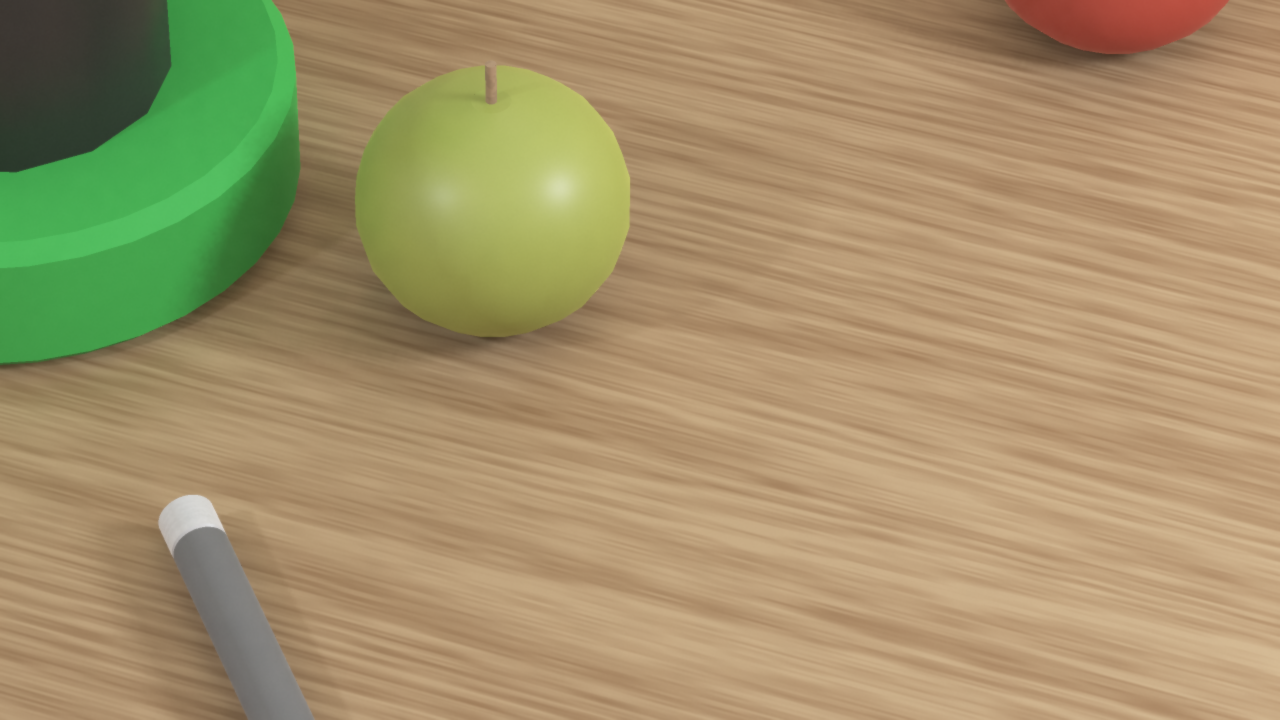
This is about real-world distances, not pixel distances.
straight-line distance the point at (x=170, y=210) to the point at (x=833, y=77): 17.8 centimeters.
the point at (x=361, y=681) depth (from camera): 109.4 centimeters.
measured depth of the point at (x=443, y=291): 114.8 centimeters.
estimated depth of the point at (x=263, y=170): 117.9 centimeters.
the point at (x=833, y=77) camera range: 124.9 centimeters.
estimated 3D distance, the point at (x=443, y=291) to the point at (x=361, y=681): 9.9 centimeters.
